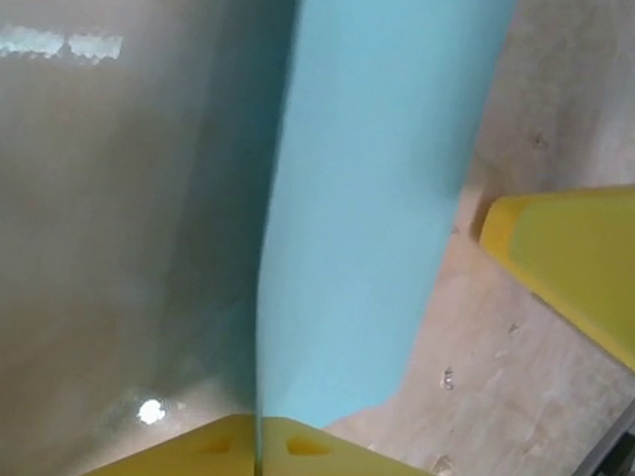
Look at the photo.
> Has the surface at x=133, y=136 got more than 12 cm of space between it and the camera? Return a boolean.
False
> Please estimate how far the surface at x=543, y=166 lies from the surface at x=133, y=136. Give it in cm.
15.5
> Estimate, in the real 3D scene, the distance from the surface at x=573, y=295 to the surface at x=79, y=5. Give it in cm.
10.0
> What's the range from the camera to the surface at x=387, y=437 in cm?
17.0
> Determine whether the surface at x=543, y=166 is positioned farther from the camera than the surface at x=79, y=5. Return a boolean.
True
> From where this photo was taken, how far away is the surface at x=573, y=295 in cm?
11.8
